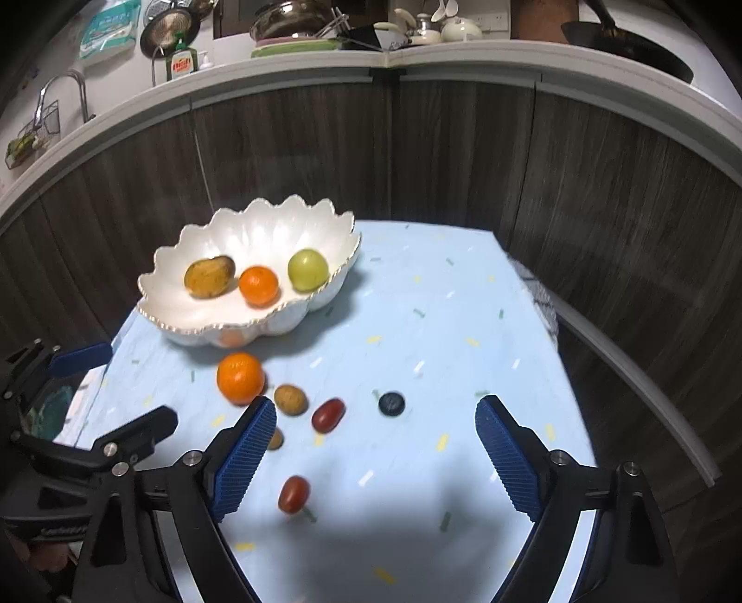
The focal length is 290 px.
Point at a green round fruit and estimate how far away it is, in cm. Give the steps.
Pixel: (307, 266)
Edges: (288, 276), (326, 263)
Apparent size = sqrt((326 - 288)^2 + (276 - 263)^2) = 40 px
True size ≈ 4.6 cm
Depth = focal length * true size / apparent size = 290 * 4.6 / 40 = 33.4 cm
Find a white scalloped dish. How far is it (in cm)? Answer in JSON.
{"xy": [264, 235], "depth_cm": 40.1}
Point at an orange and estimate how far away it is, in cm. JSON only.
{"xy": [240, 377], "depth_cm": 21.8}
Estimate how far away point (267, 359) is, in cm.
26.9
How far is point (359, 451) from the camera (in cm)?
20.1
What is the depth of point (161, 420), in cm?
10.9
